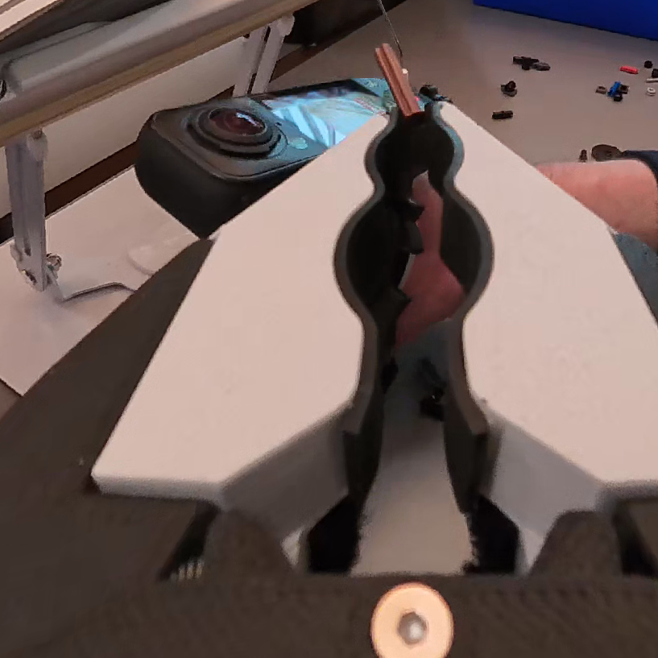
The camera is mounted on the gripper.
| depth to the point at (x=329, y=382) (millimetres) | 77 |
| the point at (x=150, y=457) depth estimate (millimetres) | 73 |
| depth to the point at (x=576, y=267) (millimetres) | 86 |
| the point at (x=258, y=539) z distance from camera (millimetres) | 65 |
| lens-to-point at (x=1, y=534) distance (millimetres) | 70 |
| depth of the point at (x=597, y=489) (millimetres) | 65 |
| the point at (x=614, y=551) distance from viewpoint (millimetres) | 61 |
